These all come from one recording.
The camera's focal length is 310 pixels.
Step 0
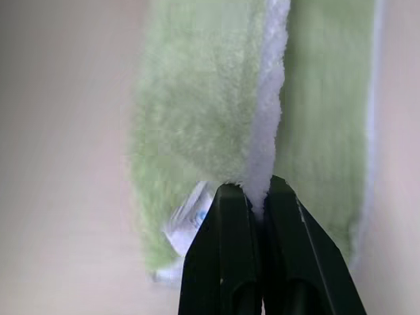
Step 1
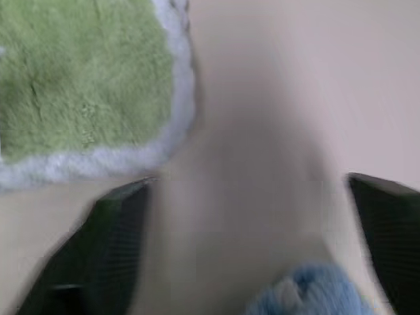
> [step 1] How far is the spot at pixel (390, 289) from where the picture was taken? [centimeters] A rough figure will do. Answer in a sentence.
The depth of the spot at pixel (390, 289) is 7 cm.
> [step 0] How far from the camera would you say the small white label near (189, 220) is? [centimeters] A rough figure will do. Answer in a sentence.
The small white label near (189, 220) lies at roughly 12 cm from the camera.
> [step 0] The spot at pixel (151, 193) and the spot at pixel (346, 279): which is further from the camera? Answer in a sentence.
Between the spot at pixel (151, 193) and the spot at pixel (346, 279), the object deeper in the scene is the spot at pixel (151, 193).
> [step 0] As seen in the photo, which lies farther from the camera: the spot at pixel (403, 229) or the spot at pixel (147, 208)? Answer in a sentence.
Of the spot at pixel (403, 229) and the spot at pixel (147, 208), the more distant from the viewpoint is the spot at pixel (403, 229).
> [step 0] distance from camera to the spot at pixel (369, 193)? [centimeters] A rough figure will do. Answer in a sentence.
The spot at pixel (369, 193) sits 17 cm from the camera.
